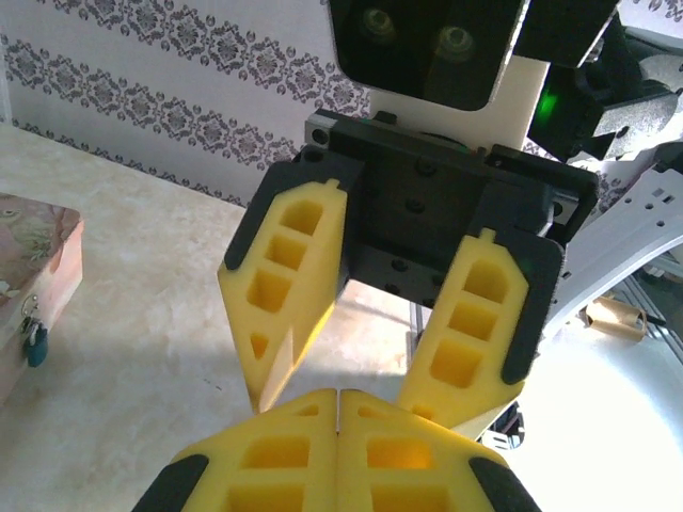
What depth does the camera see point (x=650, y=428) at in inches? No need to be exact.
24 inches

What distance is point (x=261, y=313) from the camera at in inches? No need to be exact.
4 inches

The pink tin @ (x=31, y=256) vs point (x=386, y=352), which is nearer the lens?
The pink tin @ (x=31, y=256)

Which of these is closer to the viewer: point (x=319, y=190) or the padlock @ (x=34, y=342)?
Point (x=319, y=190)

